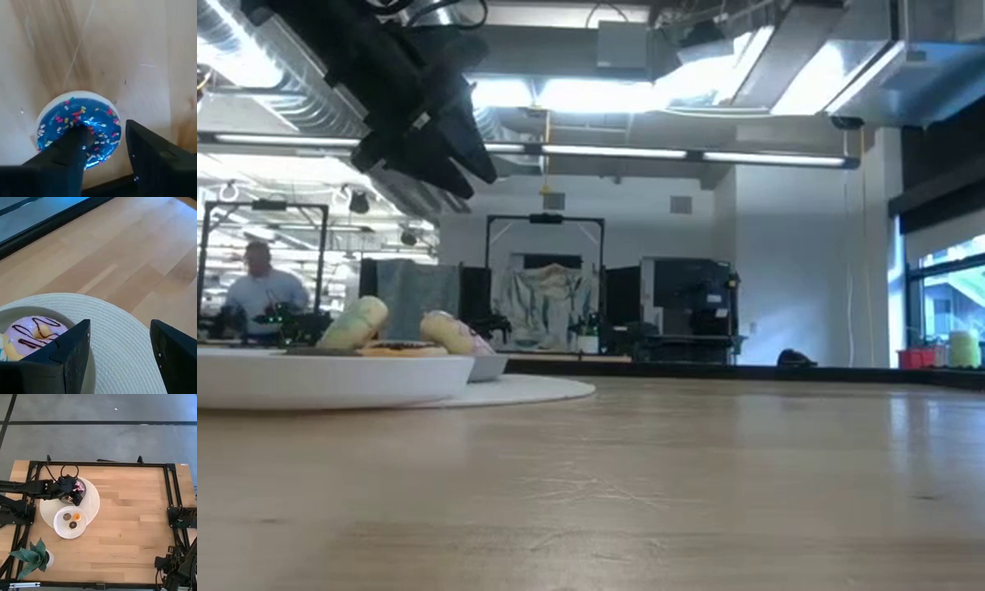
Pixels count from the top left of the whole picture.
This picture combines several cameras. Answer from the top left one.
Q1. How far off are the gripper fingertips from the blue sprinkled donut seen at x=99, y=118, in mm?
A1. Approximately 10 millimetres.

